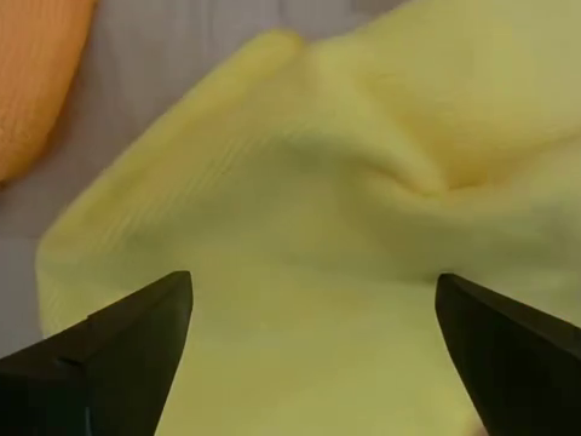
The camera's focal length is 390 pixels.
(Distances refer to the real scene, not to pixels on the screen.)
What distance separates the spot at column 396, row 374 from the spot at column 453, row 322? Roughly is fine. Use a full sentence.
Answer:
The straight-line distance between the spot at column 396, row 374 and the spot at column 453, row 322 is 57 mm.
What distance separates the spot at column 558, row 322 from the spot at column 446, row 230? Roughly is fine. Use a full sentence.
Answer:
The straight-line distance between the spot at column 558, row 322 and the spot at column 446, row 230 is 39 mm.
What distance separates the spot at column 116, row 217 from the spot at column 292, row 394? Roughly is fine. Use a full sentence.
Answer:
The straight-line distance between the spot at column 116, row 217 and the spot at column 292, row 394 is 91 mm.
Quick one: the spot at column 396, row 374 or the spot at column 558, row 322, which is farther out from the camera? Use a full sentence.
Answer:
Given the spot at column 558, row 322 and the spot at column 396, row 374, the farther one from the lens is the spot at column 396, row 374.
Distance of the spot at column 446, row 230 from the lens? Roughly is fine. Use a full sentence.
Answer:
The distance between the lens and the spot at column 446, row 230 is 111 mm.
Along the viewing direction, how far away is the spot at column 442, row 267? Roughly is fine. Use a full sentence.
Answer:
Relative to the camera, the spot at column 442, row 267 sits at a depth of 119 mm.
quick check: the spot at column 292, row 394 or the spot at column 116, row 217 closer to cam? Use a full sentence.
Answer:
Depth-wise, of the spot at column 292, row 394 and the spot at column 116, row 217, the nearer is the spot at column 116, row 217.
